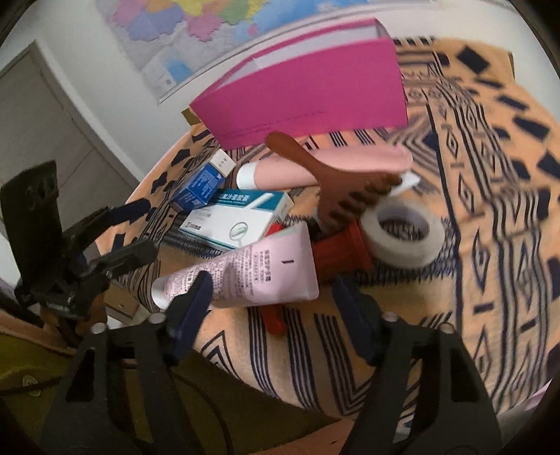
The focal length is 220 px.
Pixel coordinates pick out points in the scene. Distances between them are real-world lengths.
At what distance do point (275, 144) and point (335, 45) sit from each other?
12.29 inches

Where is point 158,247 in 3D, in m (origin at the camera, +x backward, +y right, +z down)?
(-0.263, -0.154, 0.038)

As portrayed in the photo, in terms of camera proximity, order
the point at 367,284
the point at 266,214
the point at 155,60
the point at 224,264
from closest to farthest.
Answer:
the point at 367,284
the point at 224,264
the point at 266,214
the point at 155,60

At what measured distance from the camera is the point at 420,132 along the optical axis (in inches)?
6.84

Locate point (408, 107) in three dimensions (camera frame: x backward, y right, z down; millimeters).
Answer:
(-209, 178, -145)

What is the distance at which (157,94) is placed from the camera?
25.12 inches

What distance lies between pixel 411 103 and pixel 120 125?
1302 mm

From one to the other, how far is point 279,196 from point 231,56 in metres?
0.498

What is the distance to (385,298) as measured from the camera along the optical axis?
110 millimetres

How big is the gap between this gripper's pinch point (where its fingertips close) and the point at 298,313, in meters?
0.030

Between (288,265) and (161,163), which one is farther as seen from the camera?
(161,163)

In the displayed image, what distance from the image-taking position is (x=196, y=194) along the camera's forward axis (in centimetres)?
21.0

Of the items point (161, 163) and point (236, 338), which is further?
point (161, 163)

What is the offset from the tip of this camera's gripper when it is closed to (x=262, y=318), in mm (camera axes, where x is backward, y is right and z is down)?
(-10, -7, 32)

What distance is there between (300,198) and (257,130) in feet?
0.476

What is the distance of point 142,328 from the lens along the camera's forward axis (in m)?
0.063

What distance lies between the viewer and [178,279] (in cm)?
15.6

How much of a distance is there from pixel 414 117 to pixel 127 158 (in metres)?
1.544

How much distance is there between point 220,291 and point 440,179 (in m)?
0.191

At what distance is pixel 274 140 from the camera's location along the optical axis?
198mm

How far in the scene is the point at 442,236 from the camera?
3.93 inches

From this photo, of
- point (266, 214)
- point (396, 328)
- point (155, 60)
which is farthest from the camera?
point (155, 60)

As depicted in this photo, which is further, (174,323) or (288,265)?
(288,265)

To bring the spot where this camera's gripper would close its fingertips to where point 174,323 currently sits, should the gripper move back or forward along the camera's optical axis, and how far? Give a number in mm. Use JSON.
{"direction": "back", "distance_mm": 61}

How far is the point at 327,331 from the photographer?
4.47 inches

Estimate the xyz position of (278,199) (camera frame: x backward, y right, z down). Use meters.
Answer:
(-0.182, 0.006, -0.017)

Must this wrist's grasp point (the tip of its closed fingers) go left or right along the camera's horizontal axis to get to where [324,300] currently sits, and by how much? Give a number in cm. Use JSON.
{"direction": "right", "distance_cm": 3.3}
